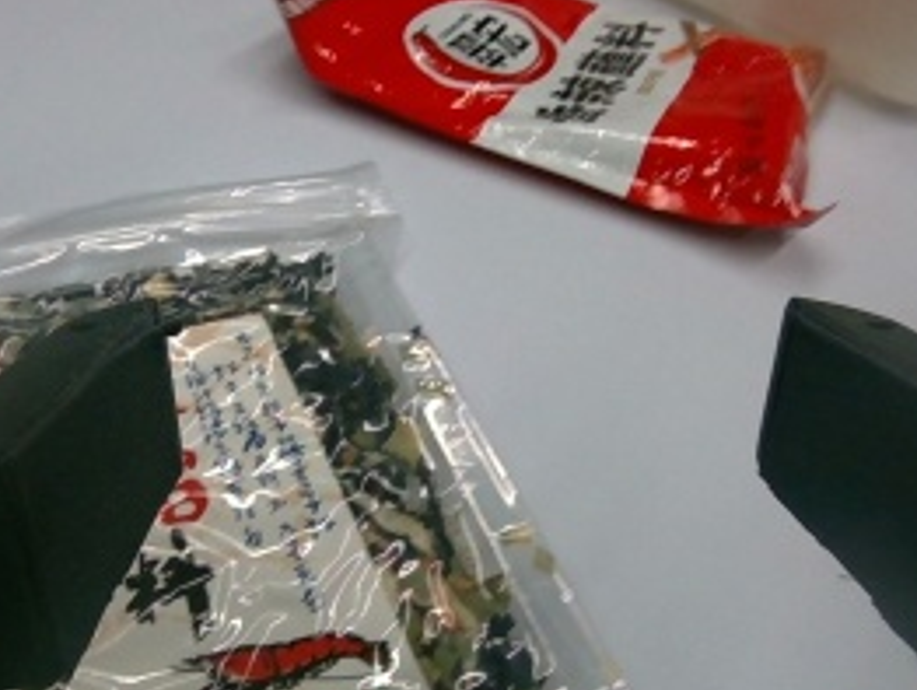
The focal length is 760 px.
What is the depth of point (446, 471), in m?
0.178
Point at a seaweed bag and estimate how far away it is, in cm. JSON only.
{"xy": [344, 653], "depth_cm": 14.7}
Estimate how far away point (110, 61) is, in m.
0.299
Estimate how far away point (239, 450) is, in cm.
17.2
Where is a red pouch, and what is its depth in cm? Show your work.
Pixel: (652, 110)
Opposite edges: (282, 7), (801, 150)
Apparent span = √((801 - 282)² + (150 - 7)²) = 538 px
True span ≈ 20.2 cm
Distance = focal length · true span / apparent span = 760 · 20.2 / 538 = 28.5 cm
